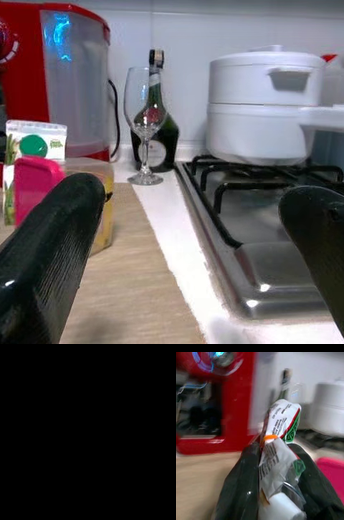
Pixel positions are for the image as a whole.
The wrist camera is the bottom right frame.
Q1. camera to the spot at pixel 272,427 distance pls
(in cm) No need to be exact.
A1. 9 centimetres

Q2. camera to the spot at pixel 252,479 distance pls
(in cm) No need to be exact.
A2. 6 centimetres

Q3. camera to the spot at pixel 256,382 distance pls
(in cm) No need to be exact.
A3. 34 centimetres

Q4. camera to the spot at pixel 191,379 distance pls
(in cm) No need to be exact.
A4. 32 centimetres

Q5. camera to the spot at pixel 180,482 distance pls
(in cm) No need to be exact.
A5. 25 centimetres

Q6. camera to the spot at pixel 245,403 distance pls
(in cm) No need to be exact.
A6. 34 centimetres

